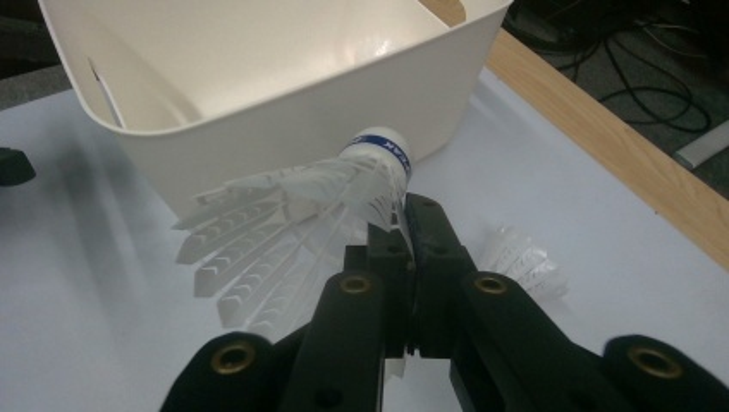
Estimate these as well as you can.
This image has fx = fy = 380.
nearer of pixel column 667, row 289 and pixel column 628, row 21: pixel column 667, row 289
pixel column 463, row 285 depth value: 7.2 centimeters
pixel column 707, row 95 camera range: 136.8 centimeters
